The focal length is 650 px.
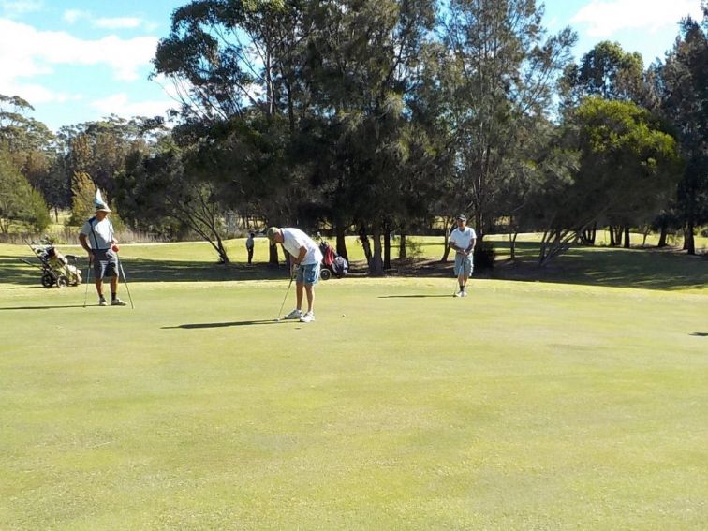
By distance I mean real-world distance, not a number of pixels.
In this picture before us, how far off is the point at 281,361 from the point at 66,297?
370 inches

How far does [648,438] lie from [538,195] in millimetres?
35463

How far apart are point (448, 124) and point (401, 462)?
32.5 meters

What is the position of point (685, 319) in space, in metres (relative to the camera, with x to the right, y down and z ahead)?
(6.83, 1.12, 13.35)

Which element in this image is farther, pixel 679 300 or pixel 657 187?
pixel 657 187

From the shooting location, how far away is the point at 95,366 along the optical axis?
7688 mm

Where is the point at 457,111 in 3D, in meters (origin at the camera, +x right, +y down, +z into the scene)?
(5.60, -8.31, 35.12)

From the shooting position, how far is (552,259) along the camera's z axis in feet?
149

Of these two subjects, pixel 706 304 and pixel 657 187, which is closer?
pixel 706 304

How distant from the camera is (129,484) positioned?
14.4 ft

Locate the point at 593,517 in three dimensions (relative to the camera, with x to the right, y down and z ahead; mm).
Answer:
(1452, 1529, 3939)

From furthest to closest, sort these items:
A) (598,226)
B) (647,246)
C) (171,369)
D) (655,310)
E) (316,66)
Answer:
(647,246) > (598,226) > (316,66) > (655,310) > (171,369)

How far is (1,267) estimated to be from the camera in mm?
37656

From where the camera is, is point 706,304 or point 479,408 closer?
point 479,408

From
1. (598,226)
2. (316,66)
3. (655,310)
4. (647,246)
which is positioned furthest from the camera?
(647,246)

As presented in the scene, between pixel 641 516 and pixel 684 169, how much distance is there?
132ft

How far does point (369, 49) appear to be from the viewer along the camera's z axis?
33750mm

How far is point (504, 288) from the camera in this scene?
18781 mm

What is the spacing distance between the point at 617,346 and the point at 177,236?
6911cm

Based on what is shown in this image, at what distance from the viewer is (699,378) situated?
756cm

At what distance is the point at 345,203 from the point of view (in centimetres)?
3494

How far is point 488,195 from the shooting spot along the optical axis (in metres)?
37.8

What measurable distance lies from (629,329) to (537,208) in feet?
98.6
